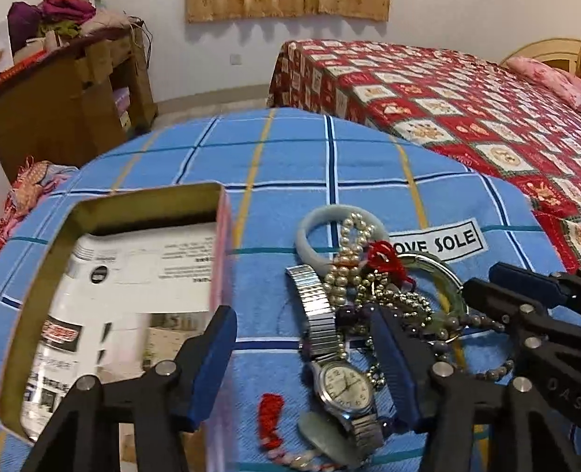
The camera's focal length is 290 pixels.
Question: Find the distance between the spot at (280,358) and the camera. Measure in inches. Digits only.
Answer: 6.4

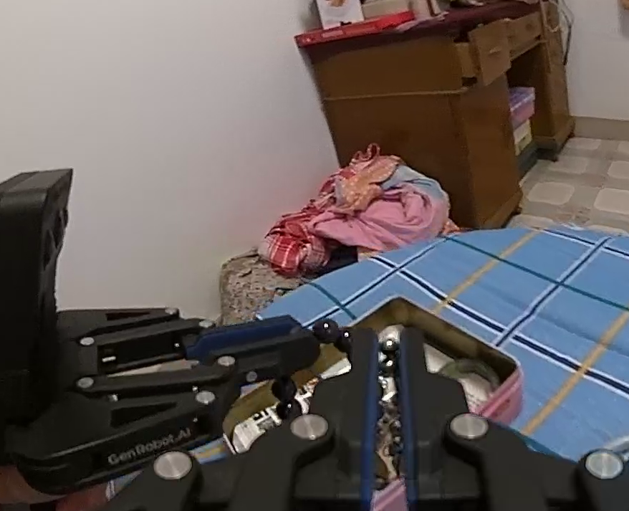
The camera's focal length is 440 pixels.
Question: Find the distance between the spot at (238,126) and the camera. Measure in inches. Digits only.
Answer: 52.7

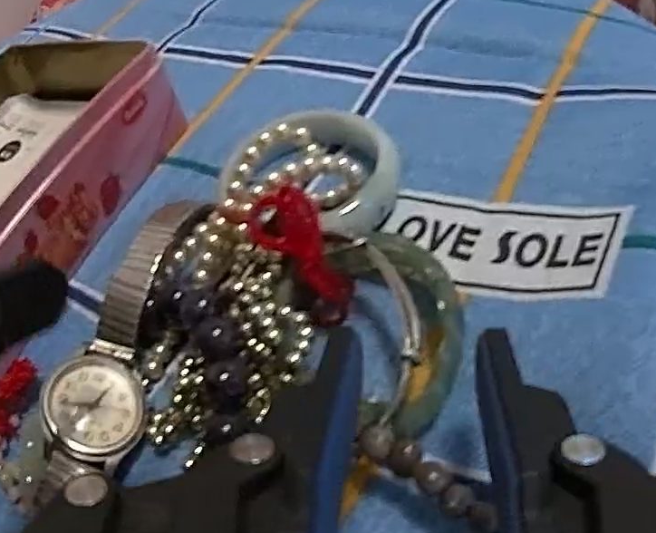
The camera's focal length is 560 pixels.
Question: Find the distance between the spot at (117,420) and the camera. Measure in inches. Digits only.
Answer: 6.3

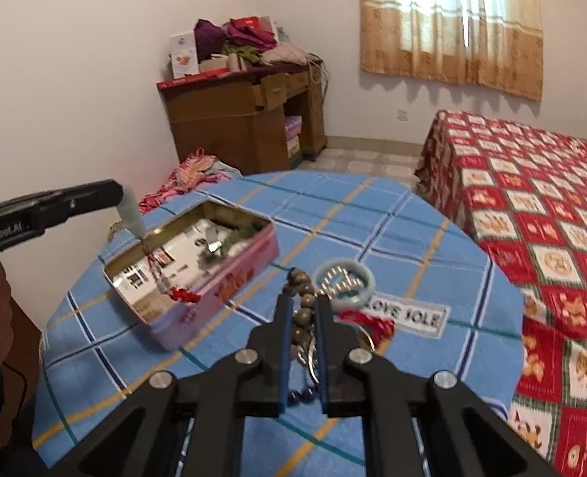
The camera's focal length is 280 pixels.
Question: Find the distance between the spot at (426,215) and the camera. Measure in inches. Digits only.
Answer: 14.8

